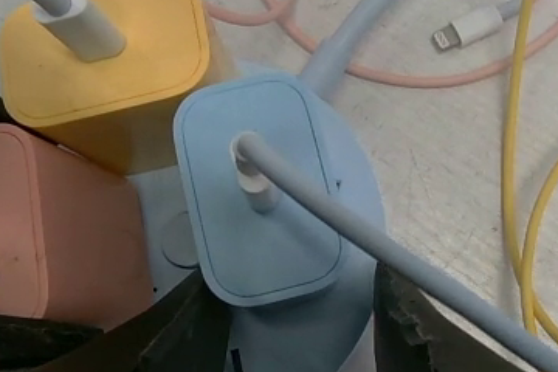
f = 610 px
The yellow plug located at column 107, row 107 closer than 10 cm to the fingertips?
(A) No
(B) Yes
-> (B)
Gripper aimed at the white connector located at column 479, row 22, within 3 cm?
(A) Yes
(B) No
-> (B)
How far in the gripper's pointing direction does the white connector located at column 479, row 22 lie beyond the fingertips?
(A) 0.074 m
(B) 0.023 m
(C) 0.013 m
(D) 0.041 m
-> (A)
